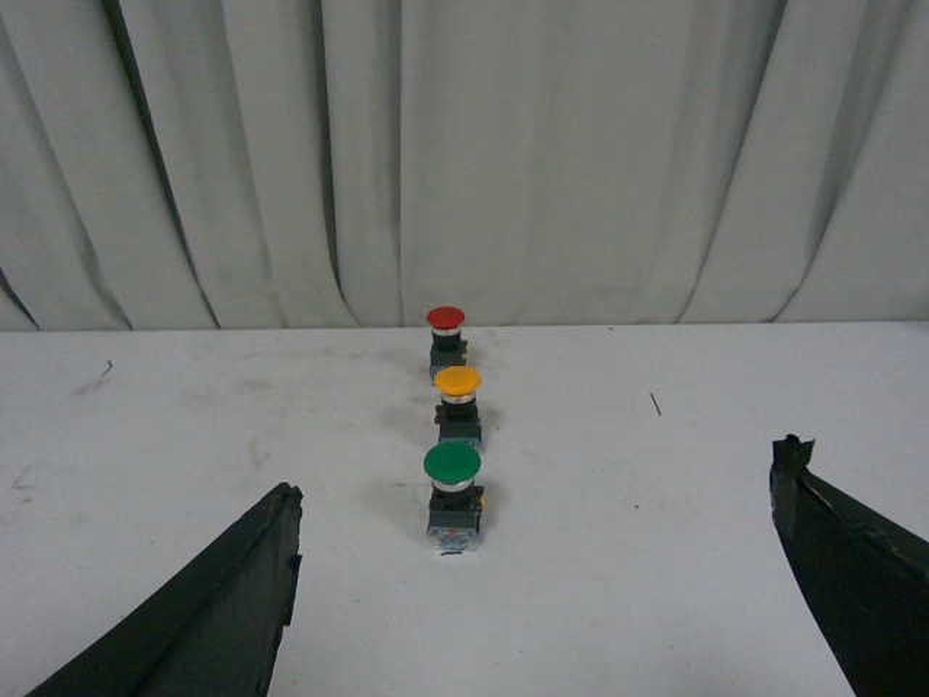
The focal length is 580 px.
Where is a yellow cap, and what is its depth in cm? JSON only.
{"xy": [456, 381], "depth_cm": 46.4}
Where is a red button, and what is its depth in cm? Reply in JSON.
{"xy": [443, 318], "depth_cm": 56.3}
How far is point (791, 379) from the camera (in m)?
0.597
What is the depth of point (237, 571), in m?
0.077
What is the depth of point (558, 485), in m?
0.468
